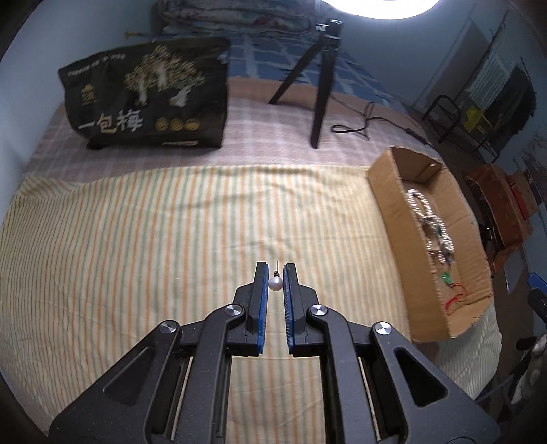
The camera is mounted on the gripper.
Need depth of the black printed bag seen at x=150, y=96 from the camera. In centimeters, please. about 18.3 cm
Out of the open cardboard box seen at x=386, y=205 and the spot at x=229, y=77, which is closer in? the open cardboard box seen at x=386, y=205
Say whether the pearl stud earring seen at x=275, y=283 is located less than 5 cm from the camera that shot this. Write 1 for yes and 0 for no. 0
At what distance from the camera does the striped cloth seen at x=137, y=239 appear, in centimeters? about 18.0 cm
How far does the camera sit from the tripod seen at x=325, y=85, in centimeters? about 25.7 cm
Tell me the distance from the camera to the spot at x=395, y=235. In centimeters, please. about 23.2 cm
